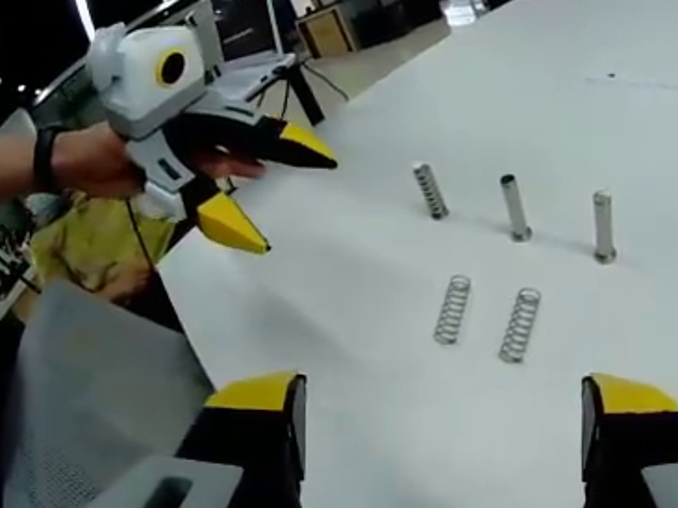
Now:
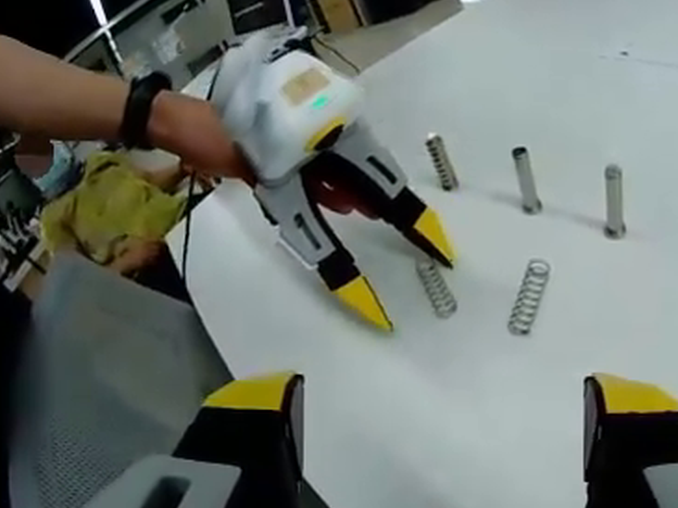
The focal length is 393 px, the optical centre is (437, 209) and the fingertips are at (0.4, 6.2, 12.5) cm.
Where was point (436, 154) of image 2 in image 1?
[424, 183]
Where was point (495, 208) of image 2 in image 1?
[485, 236]
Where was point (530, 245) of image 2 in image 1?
[520, 273]
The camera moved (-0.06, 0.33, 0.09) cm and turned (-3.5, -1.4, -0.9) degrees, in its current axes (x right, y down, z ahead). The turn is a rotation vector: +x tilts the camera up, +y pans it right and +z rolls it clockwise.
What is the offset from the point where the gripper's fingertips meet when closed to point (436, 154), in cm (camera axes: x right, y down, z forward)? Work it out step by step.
Match in image 1: (424, 183)
Lens distortion: small
Corrected for the turn = (424, 183) rotated by (3.5, 1.4, 0.9) degrees = (434, 159)
Disparity in y = 159 - 154 = 5 px, too small to triangulate
Depth by eye: about 34.8 cm
Right of the camera = (x - centre x) * depth / focal length = (436 - 437) * 34.8 / 393 = -0.1 cm
Down from the camera = (y - centre y) * depth / focal length = (154 - 209) * 34.8 / 393 = -4.9 cm
Offset = (right, down, depth) - fingertips = (-0.1, -4.9, 34.8) - (0.4, 6.2, 12.5) = (-0.5, -11.1, 22.3) cm
Would the fingertips close on that exact spot? no
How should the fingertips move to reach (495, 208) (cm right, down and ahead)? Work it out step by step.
Match in image 1: (485, 236)
Lens distortion: small
Corrected for the turn = (485, 236) rotated by (3.5, 1.4, 0.9) degrees = (494, 213)
Disparity in y = 213 - 208 = 5 px, too small to triangulate
Depth by eye: about 33.4 cm
Right of the camera = (x - centre x) * depth / focal length = (495 - 437) * 33.4 / 393 = 4.9 cm
Down from the camera = (y - centre y) * depth / focal length = (208 - 209) * 33.4 / 393 = -0.1 cm
Offset = (right, down, depth) - fingertips = (4.9, -0.1, 33.4) - (0.4, 6.2, 12.5) = (4.5, -6.3, 20.9) cm
Would the fingertips close on that exact spot? no
